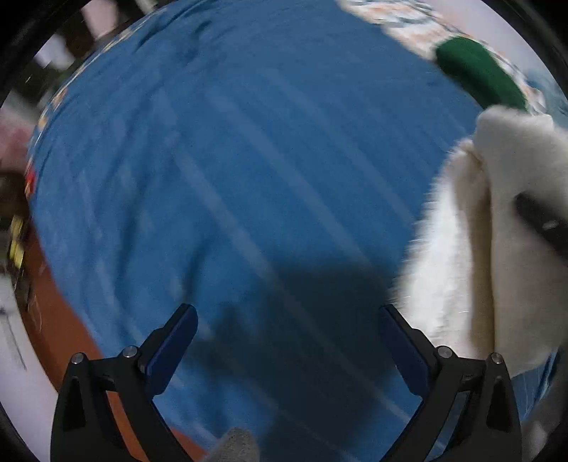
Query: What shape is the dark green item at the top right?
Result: It is elongated with a rounded end.
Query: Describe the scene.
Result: A gripper with two black fingers is held over a large blue cloth with faint lighter stripes. A fuzzy off-white piece of fabric is folded up on the right, near a dark green item and some patterned cloth. A reddish-brown floor shows at the lower left.
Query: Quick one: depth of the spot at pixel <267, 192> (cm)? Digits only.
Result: 14.9
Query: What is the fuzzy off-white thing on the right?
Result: It looks like a piece of soft, fleecy fabric, partly folded up.
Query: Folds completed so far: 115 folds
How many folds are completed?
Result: 115 folds have been completed so far.
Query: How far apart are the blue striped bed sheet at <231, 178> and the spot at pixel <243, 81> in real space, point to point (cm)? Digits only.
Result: 11.1
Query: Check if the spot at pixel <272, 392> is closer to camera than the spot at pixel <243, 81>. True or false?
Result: True
